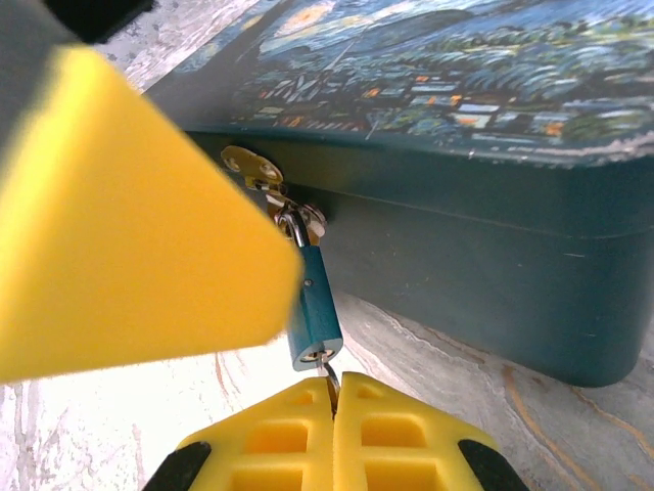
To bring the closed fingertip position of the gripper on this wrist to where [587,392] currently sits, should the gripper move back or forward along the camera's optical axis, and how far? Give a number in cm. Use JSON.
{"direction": "forward", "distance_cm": 2.3}

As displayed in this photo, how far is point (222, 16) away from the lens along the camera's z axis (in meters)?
0.469

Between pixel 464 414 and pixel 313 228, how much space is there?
8.1 cm

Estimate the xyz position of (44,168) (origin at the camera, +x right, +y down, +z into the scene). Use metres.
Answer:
(-0.026, -0.007, 0.036)

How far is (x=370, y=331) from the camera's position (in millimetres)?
162

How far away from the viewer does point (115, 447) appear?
204 millimetres

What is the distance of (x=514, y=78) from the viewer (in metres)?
0.065

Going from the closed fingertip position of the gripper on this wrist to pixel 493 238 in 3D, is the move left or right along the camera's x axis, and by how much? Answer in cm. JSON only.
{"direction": "right", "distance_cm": 3.1}

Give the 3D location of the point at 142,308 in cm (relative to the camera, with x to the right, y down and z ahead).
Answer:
(-2.1, 0.7, 4.5)

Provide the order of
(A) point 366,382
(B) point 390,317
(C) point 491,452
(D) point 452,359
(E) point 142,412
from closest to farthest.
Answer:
(C) point 491,452 < (A) point 366,382 < (D) point 452,359 < (B) point 390,317 < (E) point 142,412

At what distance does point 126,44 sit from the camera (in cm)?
62.5

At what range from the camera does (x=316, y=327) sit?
0.292 feet

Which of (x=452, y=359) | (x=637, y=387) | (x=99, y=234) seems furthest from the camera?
(x=452, y=359)

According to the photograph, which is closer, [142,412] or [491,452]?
[491,452]

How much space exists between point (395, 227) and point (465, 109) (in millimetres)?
34

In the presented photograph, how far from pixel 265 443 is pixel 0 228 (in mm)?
57

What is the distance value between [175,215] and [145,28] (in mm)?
740

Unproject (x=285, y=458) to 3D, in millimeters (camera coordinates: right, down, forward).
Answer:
(-6, 32, 60)

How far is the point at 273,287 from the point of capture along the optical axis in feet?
0.220

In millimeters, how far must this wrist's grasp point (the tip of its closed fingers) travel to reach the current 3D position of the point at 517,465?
66

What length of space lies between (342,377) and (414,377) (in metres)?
0.065

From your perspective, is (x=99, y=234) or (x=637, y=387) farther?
(x=637, y=387)

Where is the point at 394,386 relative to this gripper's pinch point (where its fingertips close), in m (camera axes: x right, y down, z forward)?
(0.023, 0.016, 0.053)

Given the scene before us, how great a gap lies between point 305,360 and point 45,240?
0.225ft

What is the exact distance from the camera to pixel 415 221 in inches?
3.45

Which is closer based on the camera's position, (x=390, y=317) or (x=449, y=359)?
(x=449, y=359)

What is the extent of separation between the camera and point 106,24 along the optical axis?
11.5 centimetres
